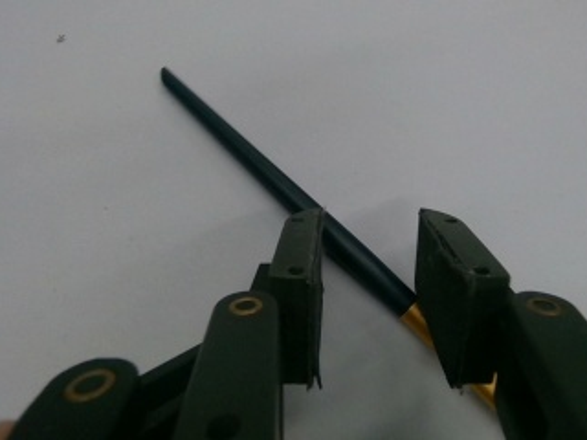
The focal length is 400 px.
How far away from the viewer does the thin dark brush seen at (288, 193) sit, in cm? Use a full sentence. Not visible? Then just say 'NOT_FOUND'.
Looking through the camera, the thin dark brush seen at (288, 193) is about 12.2 centimeters away.
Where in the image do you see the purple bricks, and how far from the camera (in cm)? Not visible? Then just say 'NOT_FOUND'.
NOT_FOUND
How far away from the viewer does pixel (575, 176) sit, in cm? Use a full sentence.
The estimated depth of pixel (575, 176) from the camera is 12.7 centimeters.
